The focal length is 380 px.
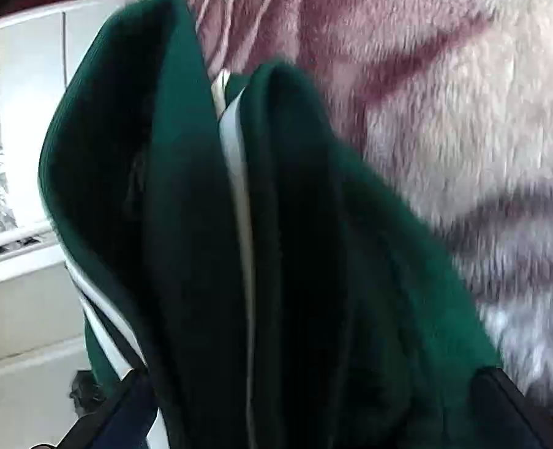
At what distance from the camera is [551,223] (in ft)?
0.27

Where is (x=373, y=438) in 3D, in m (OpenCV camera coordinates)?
(0.028, 0.064, 0.096)

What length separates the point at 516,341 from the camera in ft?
0.31

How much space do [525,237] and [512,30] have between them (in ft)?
0.20

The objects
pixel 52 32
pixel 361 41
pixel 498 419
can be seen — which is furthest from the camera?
pixel 52 32

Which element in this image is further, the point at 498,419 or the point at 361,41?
the point at 361,41

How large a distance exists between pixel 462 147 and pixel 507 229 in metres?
0.03

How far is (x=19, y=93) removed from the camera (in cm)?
121.2

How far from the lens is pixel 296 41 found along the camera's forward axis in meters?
0.17

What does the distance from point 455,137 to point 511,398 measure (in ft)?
0.27

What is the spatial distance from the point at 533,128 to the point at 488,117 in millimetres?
15

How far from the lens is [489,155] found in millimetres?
98

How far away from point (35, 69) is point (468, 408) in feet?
5.54

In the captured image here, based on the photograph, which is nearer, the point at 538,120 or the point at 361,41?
the point at 538,120

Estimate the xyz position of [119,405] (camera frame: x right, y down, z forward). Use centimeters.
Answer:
(-4.5, 4.8, 8.8)

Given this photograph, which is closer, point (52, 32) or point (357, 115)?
point (357, 115)

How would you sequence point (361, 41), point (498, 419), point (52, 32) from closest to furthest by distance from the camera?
point (498, 419) → point (361, 41) → point (52, 32)

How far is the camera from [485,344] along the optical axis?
92 millimetres

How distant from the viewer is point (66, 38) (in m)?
1.21

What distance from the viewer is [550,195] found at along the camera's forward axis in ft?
0.27

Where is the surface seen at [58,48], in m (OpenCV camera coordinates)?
(-0.900, -0.733, 1.217)

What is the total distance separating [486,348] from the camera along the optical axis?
0.09 m
